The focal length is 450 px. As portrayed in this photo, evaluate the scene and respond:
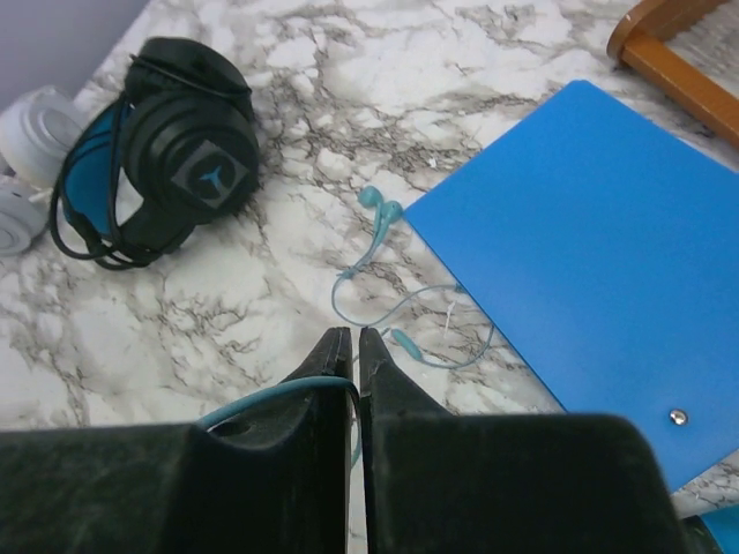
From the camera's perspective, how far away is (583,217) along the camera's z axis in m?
0.280

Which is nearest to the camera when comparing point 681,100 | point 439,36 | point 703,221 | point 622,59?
point 703,221

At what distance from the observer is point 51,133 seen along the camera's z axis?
43.4 cm

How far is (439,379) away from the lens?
286mm

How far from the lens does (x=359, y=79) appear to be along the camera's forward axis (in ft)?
1.297

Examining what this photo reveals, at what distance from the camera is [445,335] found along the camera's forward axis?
0.967ft

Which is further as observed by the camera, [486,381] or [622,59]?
[622,59]

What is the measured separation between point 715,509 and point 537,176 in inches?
8.18

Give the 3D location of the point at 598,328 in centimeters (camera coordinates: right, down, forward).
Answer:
(12.6, 2.7, 25.2)

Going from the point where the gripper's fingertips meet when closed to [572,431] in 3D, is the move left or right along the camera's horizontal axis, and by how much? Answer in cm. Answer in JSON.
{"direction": "right", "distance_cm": 2.0}

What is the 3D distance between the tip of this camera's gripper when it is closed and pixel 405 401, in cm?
6.5

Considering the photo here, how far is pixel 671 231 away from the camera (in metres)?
0.256

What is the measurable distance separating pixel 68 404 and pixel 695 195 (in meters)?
0.488

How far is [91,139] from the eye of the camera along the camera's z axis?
1.311 ft

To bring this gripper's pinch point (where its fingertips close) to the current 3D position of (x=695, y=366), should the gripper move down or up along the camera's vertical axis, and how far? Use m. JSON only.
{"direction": "down", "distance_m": 0.024}

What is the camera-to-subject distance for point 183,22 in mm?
518

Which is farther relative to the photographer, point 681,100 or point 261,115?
point 261,115

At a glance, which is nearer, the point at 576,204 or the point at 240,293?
the point at 576,204

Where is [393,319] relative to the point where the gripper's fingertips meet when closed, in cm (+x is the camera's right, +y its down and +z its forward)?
(2.0, 0.7, 16.1)

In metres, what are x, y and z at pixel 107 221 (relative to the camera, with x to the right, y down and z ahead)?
(-0.216, -0.048, 0.365)

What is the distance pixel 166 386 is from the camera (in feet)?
1.163

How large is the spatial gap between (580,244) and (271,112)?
0.967 feet

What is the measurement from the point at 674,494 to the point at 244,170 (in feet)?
1.179

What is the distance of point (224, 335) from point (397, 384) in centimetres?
28.6

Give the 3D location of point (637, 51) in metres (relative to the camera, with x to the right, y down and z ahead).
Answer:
(0.170, -0.147, 0.287)

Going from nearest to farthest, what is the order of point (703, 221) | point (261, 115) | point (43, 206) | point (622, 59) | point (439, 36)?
point (703, 221), point (622, 59), point (439, 36), point (261, 115), point (43, 206)

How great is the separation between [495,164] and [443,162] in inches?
1.56
